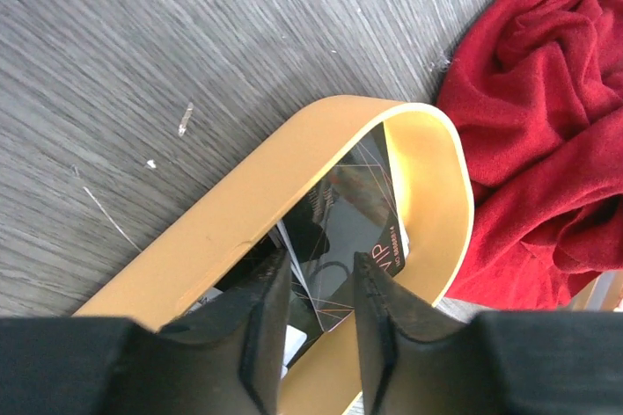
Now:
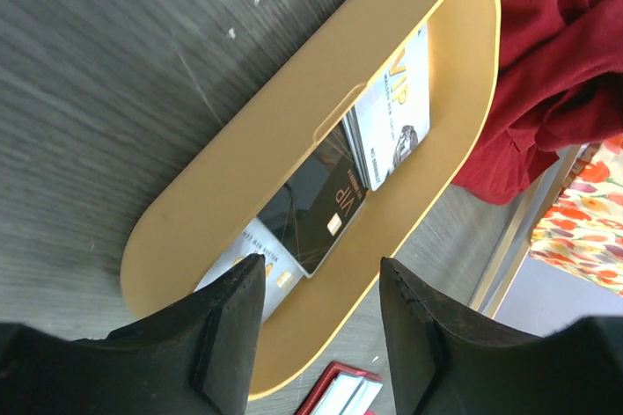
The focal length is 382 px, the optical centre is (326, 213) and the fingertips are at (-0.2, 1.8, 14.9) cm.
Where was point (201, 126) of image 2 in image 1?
[116, 256]
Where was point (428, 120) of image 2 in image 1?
[407, 242]
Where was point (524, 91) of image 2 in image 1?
[520, 211]
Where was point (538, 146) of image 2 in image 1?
[557, 267]
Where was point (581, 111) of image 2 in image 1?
[599, 233]
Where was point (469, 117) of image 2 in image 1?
[447, 240]
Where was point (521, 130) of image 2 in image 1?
[538, 246]
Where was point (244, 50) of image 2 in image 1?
[167, 179]
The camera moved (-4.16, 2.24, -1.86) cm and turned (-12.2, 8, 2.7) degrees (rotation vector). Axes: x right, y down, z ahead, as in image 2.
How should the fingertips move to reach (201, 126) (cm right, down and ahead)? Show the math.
Same point in image 1: (116, 256)
Lens distortion: small
Without the rotation = (116, 256) rotated by (12.2, -8, -2.7) degrees = (42, 187)
Parallax in x = 42 − 201 = -159 px
Pixels from centre = 42 − 326 = -284 px
Depth = (focal length × move right − pixels from centre × move ahead) ÷ parallax = (382 × (-4.16) − (-284) × (-1.86)) ÷ (-159) = (-1589.12 − 528.24) ÷ (-159) = -2117.36 ÷ (-159) = 13.3 cm
Right of the camera = (x − centre x) × depth ÷ focal length = (201 − 326) × 13.3 ÷ 382 = -4.4 cm
Down from the camera = (y − centre y) × depth ÷ focal length = (126 − 213) × 13.3 ÷ 382 = -3.0 cm
From the fingertips = (right, down, depth) − fingertips = (-4.4, -3.0, 13.3) − (-0.2, 1.8, 14.9) = (-4.2, -4.8, -1.6) cm
Between the fingers? no
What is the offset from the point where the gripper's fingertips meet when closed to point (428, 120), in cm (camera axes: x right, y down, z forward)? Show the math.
Same point in image 1: (407, 242)
Lens distortion: small
Without the rotation = (407, 242) rotated by (12.2, -8, -2.7) degrees = (352, 158)
Parallax in x = 352 − 428 = -76 px
Pixels from centre = 352 − 326 = 26 px
Depth = (focal length × move right − pixels from centre × move ahead) ÷ parallax = (382 × (-4.16) − 26 × (-1.86)) ÷ (-76) = (-1589.12 − (-48.36)) ÷ (-76) = -1540.76 ÷ (-76) = 20.3 cm
Right of the camera = (x − centre x) × depth ÷ focal length = (428 − 326) × 20.3 ÷ 382 = 5.4 cm
Down from the camera = (y − centre y) × depth ÷ focal length = (120 − 213) × 20.3 ÷ 382 = -4.9 cm
From the fingertips = (right, down, depth) − fingertips = (5.4, -4.9, 20.3) − (-0.2, 1.8, 14.9) = (5.6, -6.7, 5.4) cm
Between the fingers? no
